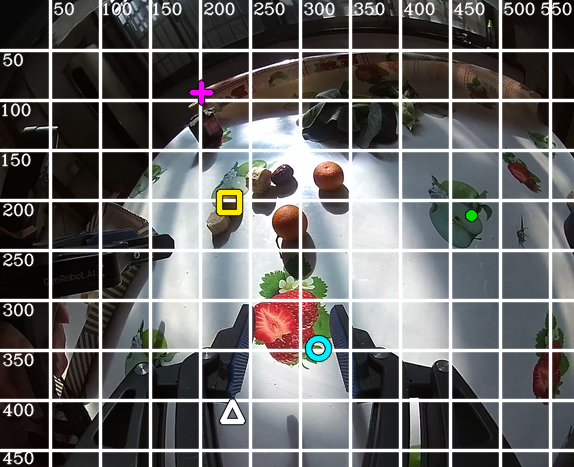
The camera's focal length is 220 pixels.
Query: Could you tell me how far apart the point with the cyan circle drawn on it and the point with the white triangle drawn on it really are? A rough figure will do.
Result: around 4 inches
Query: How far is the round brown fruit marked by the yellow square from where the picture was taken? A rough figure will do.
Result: around 9 inches
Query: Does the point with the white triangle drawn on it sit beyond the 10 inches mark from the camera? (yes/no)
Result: no
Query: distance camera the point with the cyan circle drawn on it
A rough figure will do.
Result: around 6 inches
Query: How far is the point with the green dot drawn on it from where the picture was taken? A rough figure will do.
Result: around 6 inches
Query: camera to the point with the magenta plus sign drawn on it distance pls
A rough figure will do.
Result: around 16 inches
